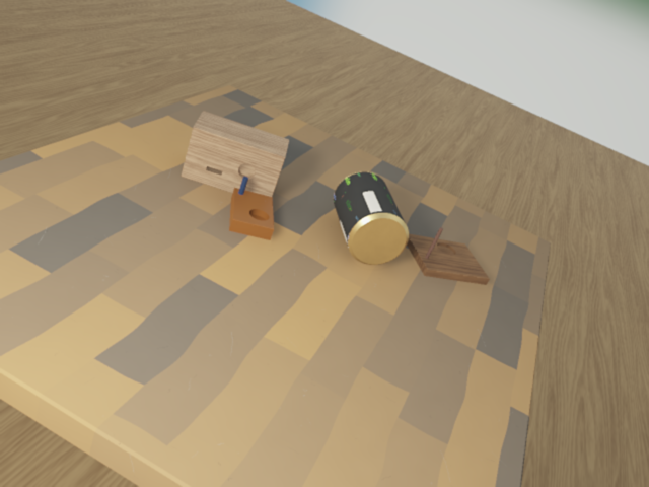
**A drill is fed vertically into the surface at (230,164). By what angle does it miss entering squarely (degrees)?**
90°

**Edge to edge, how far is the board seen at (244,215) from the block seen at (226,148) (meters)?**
0.007 m

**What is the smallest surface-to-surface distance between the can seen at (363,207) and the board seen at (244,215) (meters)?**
0.082 m

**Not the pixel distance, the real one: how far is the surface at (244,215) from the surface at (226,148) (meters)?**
0.095 m

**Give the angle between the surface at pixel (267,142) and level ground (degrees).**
0°

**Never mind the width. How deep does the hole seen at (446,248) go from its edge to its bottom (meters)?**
0.004 m

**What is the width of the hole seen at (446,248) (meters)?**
0.028 m

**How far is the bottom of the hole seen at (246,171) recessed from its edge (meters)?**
0.009 m

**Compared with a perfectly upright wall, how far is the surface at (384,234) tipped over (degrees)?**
0°

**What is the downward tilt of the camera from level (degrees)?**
30°

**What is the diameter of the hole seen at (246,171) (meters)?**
0.021 m

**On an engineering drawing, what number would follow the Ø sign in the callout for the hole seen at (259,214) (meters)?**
0.024 m

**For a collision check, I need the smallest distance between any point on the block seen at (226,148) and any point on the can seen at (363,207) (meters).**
0.076 m

